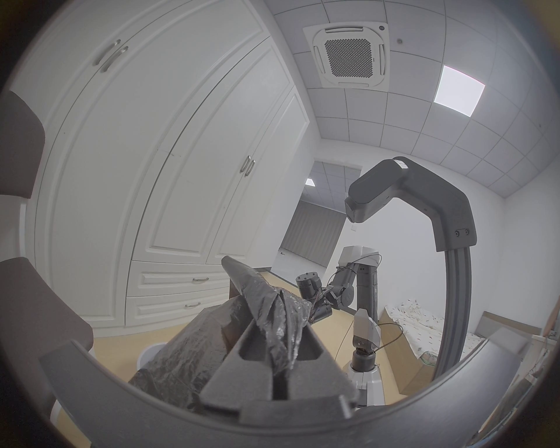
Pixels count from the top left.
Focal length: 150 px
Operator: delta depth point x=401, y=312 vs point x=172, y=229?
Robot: 950 millimeters
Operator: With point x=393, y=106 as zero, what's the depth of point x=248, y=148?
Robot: -648 millimeters
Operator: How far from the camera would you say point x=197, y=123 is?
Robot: 495 millimeters
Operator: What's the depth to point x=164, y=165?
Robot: 455 millimeters
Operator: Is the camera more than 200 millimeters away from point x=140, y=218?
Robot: yes
